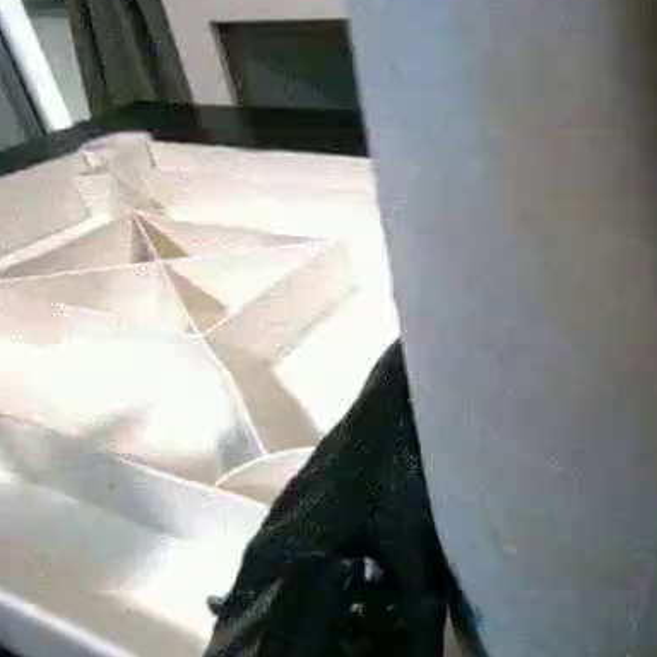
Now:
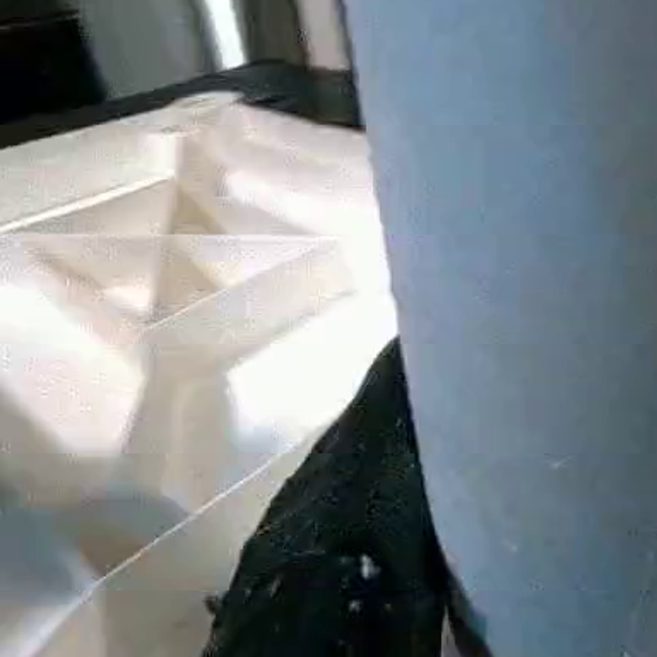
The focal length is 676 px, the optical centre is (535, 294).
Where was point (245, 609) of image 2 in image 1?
on the gripper
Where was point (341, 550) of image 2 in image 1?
on the gripper
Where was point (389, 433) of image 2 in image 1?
on the gripper
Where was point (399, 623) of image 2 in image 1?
on the gripper
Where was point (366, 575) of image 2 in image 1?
on the gripper
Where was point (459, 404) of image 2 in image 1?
on the gripper
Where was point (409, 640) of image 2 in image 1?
on the gripper
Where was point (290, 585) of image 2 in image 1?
on the gripper
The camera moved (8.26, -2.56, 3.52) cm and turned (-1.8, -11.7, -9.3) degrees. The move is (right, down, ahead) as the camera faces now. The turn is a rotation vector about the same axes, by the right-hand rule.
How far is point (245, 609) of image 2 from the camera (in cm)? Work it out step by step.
Match in image 1: it moves with the camera, so can't triangulate
Depth ≈ 6.3 cm
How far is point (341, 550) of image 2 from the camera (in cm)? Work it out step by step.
Match in image 1: it moves with the camera, so can't triangulate
Depth ≈ 6.7 cm
